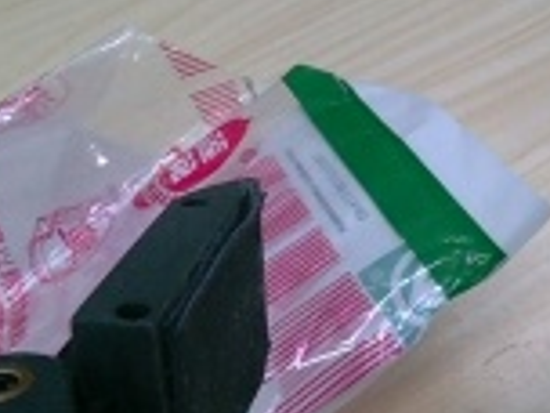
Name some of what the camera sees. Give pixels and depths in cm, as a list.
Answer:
- plastic bag (27, 295): 16.8 cm

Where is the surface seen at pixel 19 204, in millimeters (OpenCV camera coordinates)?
(-51, 0, 175)

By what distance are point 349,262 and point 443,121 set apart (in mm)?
36

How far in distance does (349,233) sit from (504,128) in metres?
0.10

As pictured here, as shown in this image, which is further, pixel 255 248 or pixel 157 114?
pixel 157 114

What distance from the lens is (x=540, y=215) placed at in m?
0.12

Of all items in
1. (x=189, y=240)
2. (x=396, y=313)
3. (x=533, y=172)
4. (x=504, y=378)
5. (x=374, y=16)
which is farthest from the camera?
(x=374, y=16)

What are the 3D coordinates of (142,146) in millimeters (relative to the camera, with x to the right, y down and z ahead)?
(-27, -13, 179)

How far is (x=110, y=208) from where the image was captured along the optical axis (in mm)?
173

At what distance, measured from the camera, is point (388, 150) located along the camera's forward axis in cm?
14.7

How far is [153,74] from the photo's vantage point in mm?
181

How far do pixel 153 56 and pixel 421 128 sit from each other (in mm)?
65

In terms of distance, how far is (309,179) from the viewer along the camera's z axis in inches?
5.90

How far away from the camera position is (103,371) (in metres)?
0.07

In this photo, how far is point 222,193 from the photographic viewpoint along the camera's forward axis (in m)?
0.10

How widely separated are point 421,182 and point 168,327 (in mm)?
75

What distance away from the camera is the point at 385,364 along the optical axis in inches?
4.79
